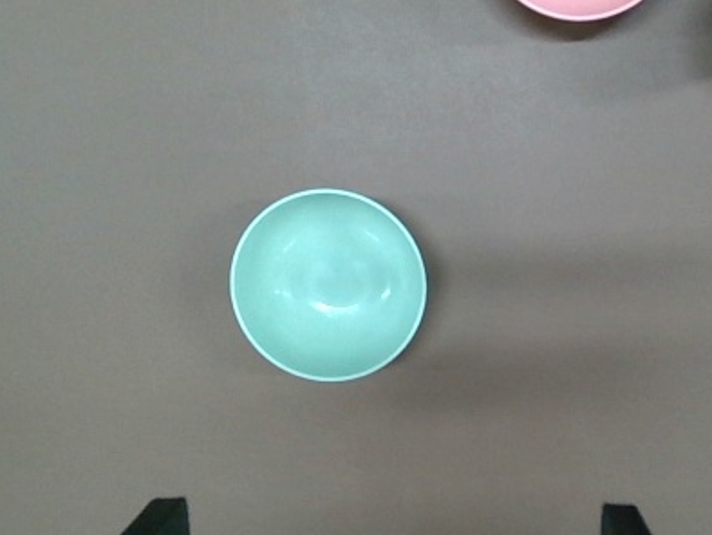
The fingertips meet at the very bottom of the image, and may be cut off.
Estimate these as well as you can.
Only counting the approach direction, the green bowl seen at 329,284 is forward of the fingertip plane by 36.5 cm.
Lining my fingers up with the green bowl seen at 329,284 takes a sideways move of 7.4 cm to the left.
